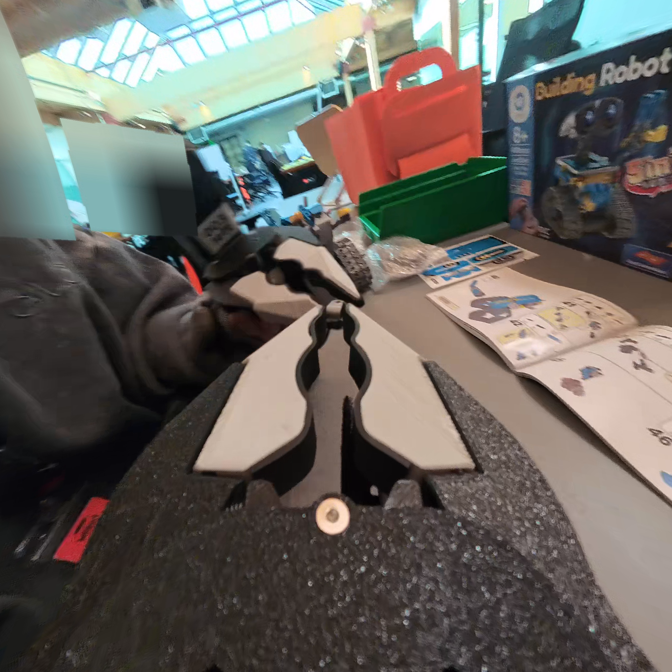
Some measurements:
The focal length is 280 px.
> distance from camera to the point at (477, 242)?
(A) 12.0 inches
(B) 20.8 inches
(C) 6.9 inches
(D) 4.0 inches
B
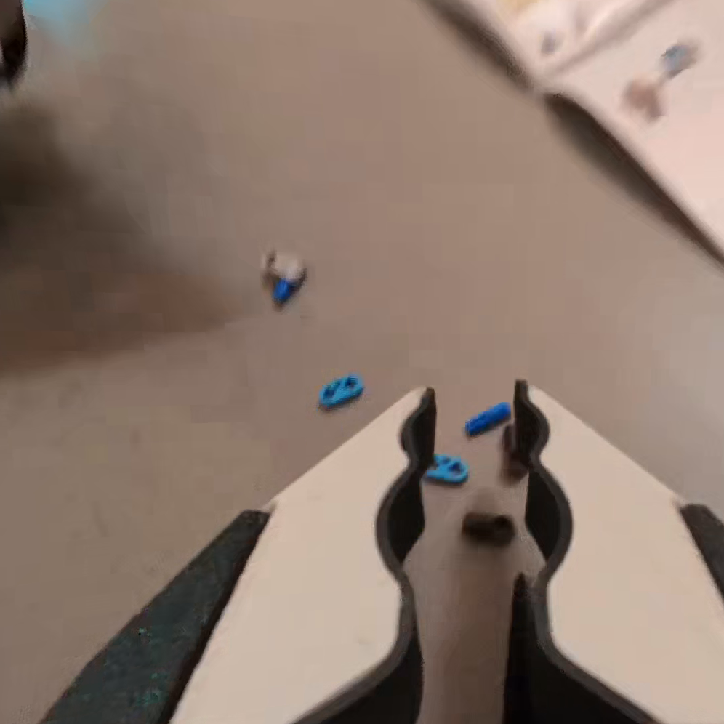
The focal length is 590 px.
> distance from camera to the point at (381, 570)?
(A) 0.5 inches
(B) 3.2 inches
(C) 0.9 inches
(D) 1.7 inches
B
